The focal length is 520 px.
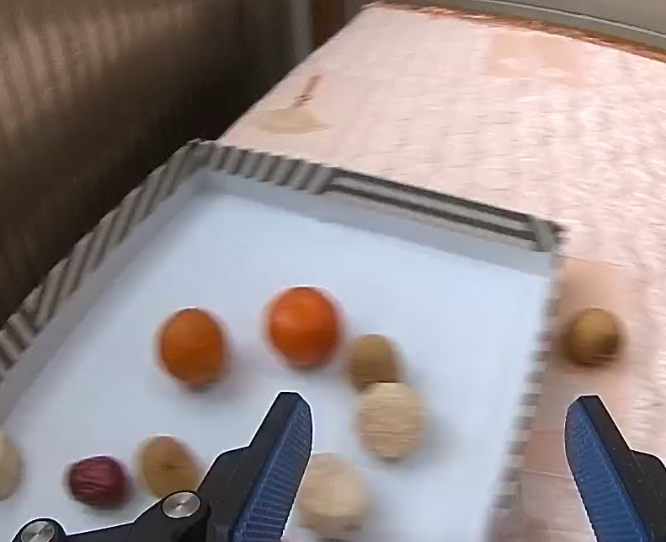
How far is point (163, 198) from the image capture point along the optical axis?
295mm

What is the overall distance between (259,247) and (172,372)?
9.8 centimetres

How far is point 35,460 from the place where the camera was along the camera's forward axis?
198 mm

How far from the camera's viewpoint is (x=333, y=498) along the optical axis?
6.49 inches

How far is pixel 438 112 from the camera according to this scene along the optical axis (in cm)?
39.3

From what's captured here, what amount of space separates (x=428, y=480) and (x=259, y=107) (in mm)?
330

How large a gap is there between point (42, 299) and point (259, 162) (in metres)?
0.14

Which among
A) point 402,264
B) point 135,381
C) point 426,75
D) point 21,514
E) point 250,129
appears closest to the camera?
point 21,514

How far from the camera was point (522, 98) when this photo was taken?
1.346 ft

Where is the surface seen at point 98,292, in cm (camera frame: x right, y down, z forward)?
(-12.9, 1.1, 26.3)

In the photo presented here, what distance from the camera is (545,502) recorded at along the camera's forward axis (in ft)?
0.57

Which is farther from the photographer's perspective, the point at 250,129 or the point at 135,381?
the point at 250,129

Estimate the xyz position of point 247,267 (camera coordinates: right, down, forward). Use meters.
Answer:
(-0.045, -0.002, 0.274)

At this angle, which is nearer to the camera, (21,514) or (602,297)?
(21,514)

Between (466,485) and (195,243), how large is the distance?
0.636ft

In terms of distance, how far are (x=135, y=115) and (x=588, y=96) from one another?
17.14 inches

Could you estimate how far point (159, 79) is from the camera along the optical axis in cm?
49.6

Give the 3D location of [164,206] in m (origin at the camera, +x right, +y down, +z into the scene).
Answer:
(-0.101, -0.037, 0.296)

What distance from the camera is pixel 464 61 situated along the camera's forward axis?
47.1 cm

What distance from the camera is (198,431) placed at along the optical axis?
207 millimetres

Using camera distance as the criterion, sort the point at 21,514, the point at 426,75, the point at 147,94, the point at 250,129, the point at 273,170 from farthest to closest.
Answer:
1. the point at 147,94
2. the point at 426,75
3. the point at 250,129
4. the point at 273,170
5. the point at 21,514

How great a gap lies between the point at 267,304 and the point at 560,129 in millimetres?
272

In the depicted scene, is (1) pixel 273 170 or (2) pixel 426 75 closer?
(1) pixel 273 170
